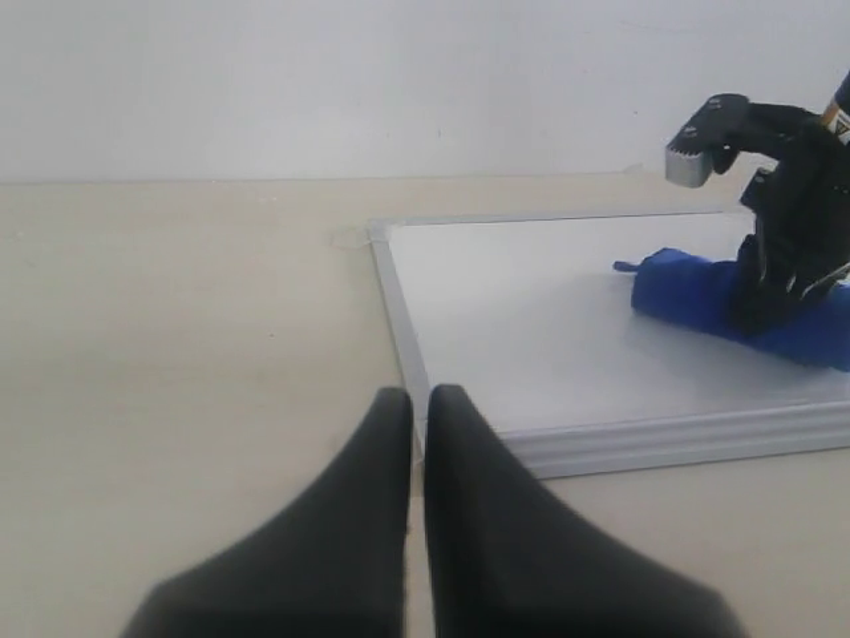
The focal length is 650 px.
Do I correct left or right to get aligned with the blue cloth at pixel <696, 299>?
Right.
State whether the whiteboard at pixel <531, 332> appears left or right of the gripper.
Right.
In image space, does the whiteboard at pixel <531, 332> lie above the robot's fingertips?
Yes.
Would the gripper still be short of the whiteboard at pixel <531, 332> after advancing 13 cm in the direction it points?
Yes.
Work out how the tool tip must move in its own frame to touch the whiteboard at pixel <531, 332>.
Right 7.3 cm, down 11.3 cm, forward 30.8 cm.
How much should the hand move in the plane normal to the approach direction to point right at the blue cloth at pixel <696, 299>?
Right 18.4 cm, down 9.1 cm.
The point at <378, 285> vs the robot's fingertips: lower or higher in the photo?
Higher.
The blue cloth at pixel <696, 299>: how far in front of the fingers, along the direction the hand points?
31.4 cm.
